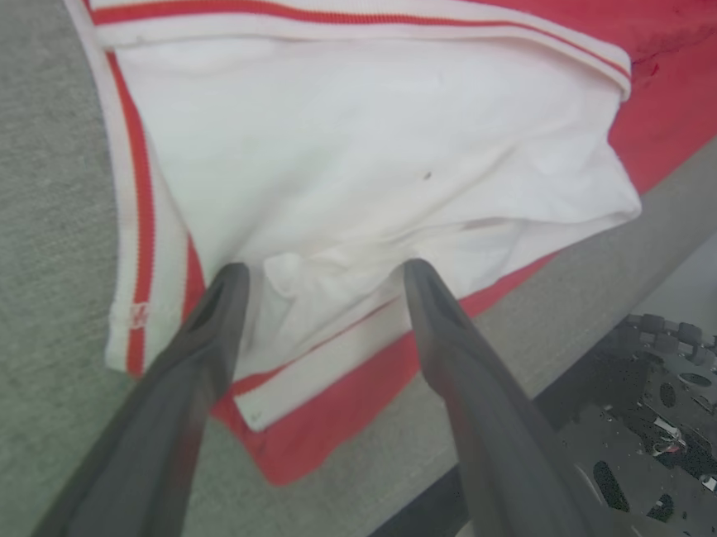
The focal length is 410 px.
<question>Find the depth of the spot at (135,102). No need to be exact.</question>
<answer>10 centimeters.</answer>
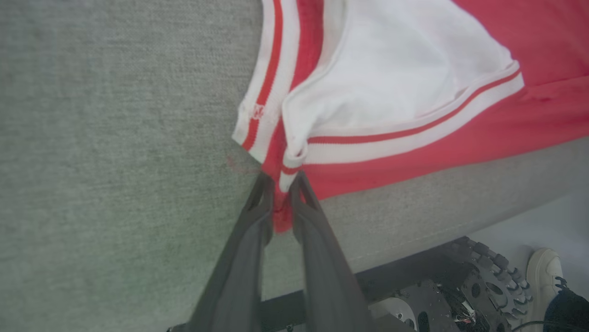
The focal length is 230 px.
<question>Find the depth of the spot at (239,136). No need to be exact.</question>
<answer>10 centimeters.</answer>
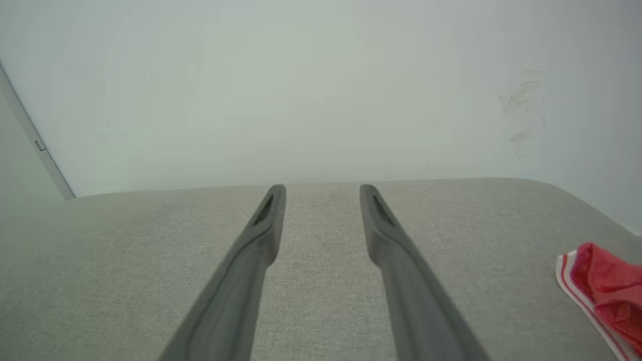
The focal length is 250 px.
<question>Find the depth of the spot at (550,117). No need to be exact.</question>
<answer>55 centimeters.</answer>
